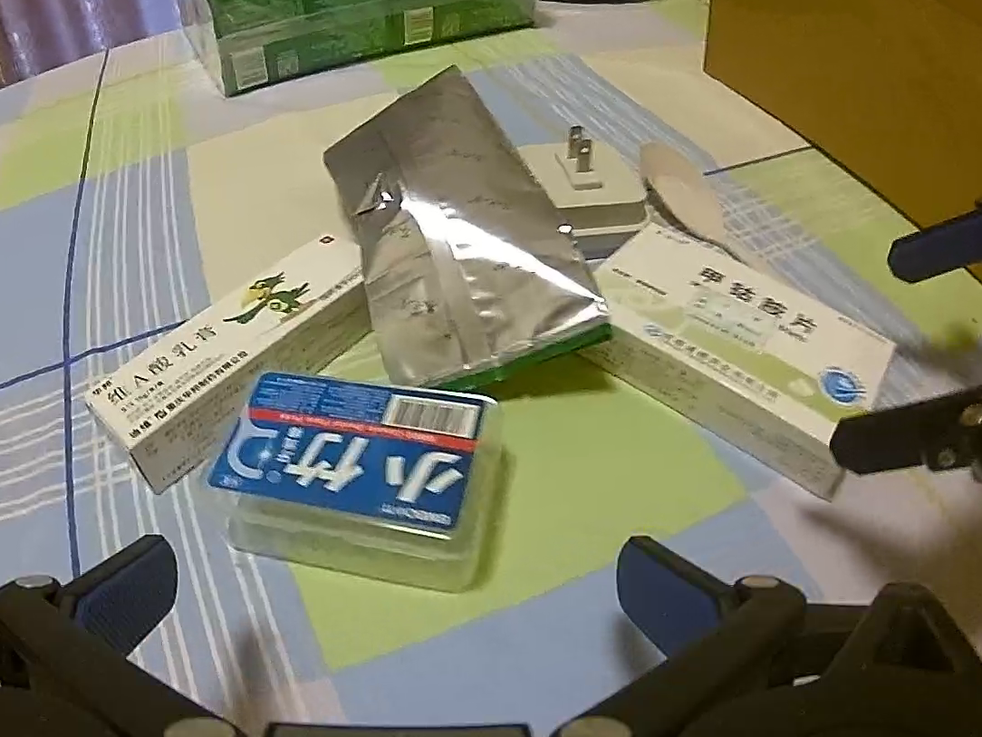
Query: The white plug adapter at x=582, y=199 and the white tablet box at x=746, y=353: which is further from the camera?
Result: The white plug adapter is deeper.
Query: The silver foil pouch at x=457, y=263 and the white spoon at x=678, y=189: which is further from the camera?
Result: The white spoon is deeper.
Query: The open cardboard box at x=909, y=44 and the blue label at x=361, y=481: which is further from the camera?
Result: The open cardboard box is deeper.
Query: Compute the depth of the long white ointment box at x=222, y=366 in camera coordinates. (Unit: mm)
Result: About 235 mm.
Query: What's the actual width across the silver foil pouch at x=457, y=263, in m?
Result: Approximately 0.078 m.
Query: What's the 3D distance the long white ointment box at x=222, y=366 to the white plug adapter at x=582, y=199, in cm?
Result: Close to 17.1 cm.
